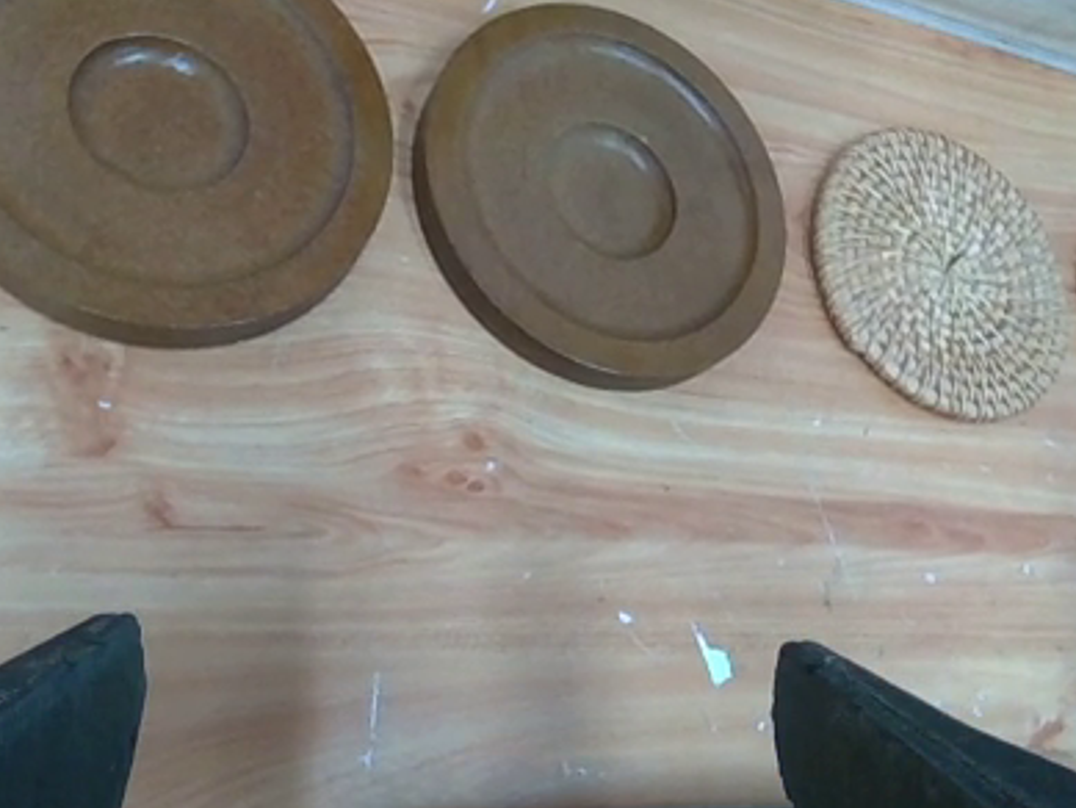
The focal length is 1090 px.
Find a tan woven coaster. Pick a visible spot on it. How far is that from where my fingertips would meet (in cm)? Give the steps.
Where the fingertips would meet: pixel (454, 656), depth ≈ 14.9 cm
Tan woven coaster: pixel (930, 250), depth ≈ 33.5 cm
Forward = object depth − fingertip depth = 33.5 − 14.9 = 18.6 cm
Right of the fingertips ≈ 14.8 cm
Down from the fingertips ≈ -10.3 cm
Distance = √(forward² + right² + down²) = √(18.6² + 14.8² + (-10.3)²) = 25.9 cm
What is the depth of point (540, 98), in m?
0.29
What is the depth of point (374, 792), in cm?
23.9
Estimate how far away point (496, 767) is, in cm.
25.1
